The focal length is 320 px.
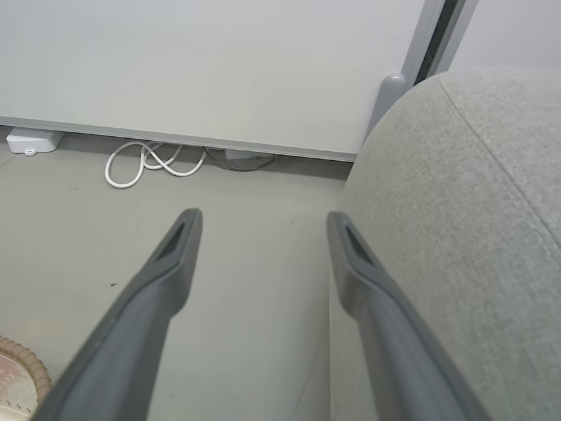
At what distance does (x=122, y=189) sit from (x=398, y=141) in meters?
0.535

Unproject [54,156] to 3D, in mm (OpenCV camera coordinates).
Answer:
(-490, -118, 654)

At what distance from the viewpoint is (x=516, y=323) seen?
114mm

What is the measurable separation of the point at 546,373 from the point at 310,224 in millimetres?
493

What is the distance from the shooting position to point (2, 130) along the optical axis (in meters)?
0.706

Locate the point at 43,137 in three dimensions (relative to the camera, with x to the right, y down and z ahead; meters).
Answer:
(-0.509, -0.156, 0.646)

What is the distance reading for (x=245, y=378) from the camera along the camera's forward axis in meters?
0.390

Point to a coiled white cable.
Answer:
[147,163]

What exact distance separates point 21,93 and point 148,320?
28.74 inches

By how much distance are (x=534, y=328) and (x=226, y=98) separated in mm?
548

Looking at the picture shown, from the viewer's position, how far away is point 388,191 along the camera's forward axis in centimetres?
23.1

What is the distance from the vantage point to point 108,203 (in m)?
0.571

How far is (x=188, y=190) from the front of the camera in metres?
0.622

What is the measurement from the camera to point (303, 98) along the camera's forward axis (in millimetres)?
560

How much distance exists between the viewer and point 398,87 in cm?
53.4

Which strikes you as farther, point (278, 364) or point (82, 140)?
point (82, 140)

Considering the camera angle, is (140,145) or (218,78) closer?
(218,78)

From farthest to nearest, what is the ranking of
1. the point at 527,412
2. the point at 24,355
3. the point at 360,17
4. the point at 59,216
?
the point at 59,216 → the point at 360,17 → the point at 24,355 → the point at 527,412

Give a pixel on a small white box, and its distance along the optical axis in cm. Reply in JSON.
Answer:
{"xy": [31, 141], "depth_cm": 64.0}

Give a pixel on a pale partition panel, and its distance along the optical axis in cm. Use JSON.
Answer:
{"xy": [166, 44], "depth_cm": 50.4}
